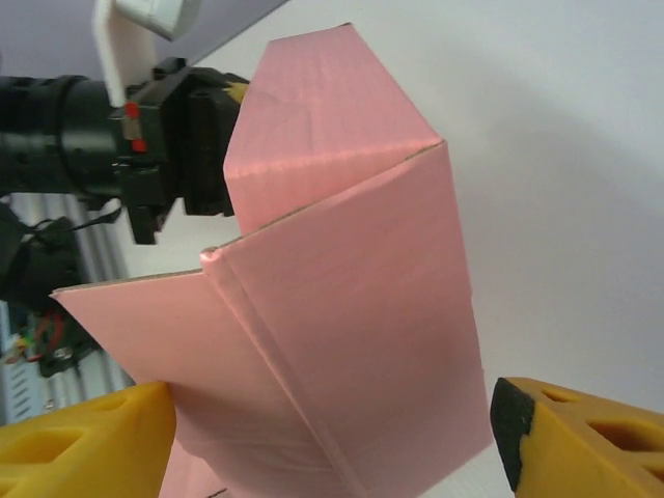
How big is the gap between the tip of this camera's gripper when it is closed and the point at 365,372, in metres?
0.01

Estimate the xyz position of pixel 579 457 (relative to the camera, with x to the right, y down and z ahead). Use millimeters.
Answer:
(40, 34, 65)

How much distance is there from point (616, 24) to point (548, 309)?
308 mm

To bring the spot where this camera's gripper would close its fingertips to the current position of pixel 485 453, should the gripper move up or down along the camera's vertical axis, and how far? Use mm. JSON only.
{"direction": "down", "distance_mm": 106}

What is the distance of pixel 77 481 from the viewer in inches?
2.40

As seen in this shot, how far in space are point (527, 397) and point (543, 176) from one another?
0.32 m

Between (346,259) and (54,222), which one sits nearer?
(346,259)

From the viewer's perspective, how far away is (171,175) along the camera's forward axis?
0.558 ft

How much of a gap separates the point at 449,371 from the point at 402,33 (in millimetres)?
480

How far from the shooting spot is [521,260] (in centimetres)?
32.6

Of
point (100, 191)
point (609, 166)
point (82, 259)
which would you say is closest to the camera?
point (100, 191)

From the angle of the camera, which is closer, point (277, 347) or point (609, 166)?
point (277, 347)

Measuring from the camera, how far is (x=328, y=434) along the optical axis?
9.5cm

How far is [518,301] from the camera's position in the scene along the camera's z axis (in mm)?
313

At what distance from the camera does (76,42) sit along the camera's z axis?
528 mm

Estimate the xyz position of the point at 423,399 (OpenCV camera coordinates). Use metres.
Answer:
(0.022, 0.038, 0.100)

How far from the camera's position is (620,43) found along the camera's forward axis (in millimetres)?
388

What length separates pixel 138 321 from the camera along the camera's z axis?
0.260ft

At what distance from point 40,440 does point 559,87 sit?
17.92 inches

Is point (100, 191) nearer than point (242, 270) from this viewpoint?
No

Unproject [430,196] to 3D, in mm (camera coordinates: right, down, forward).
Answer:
(17, -9, 73)

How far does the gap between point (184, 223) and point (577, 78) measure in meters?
0.42

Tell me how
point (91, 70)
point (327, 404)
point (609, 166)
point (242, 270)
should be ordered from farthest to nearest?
1. point (91, 70)
2. point (609, 166)
3. point (327, 404)
4. point (242, 270)

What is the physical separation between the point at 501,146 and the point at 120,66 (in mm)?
326

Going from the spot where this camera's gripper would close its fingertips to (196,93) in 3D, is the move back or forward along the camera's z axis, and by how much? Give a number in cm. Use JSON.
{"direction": "forward", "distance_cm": 8.0}

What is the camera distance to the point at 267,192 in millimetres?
74

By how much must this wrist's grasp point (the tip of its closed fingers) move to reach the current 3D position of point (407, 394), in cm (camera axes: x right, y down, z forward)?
(1.7, 0.0, 0.4)
